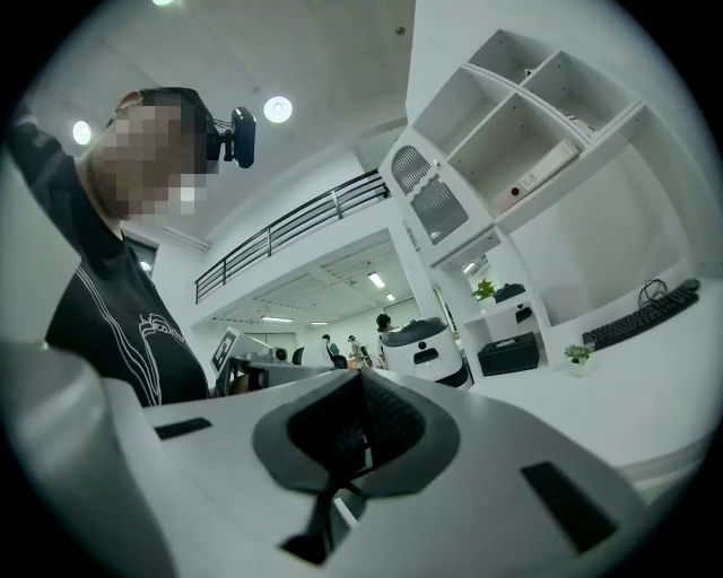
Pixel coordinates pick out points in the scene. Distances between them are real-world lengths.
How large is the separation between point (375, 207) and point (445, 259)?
1985mm

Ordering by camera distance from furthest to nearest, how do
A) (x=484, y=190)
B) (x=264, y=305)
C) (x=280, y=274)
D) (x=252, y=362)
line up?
(x=264, y=305) → (x=280, y=274) → (x=484, y=190) → (x=252, y=362)

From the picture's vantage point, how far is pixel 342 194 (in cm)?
275.2

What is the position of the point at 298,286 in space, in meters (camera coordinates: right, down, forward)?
(-1.329, -0.008, 3.477)

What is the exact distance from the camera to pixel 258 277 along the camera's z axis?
8.944 ft

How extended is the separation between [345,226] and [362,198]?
731 mm

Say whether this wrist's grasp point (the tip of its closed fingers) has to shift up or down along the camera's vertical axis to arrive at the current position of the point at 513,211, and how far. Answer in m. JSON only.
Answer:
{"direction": "up", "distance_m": 0.282}

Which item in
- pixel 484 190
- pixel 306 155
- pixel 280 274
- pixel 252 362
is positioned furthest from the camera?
pixel 306 155

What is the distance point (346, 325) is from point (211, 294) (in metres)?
3.80

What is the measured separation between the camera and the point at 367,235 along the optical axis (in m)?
2.27

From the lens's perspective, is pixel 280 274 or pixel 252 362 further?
pixel 280 274

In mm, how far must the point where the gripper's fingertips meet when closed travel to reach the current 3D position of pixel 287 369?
81

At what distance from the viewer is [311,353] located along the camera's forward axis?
1.28m

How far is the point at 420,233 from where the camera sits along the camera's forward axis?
2.293 ft

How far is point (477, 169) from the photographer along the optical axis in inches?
22.83

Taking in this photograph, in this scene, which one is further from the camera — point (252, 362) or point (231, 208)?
point (231, 208)

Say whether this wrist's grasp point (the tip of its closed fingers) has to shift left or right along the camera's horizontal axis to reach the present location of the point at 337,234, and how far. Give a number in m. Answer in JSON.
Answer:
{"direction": "left", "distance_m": 0.351}

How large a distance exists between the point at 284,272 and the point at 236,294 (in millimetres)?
1234

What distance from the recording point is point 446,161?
53.4 centimetres

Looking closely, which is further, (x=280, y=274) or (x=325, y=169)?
(x=325, y=169)

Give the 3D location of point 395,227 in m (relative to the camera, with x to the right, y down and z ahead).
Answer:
(0.450, -0.780, 2.158)

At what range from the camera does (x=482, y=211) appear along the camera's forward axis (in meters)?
0.47

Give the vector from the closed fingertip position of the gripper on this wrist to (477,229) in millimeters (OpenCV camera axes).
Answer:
(393, -243, 385)

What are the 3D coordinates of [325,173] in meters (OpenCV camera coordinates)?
(-0.750, -2.374, 3.152)

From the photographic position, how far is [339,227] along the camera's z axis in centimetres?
242.7

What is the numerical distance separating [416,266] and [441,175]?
1461mm

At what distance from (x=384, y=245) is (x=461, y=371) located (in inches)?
98.27
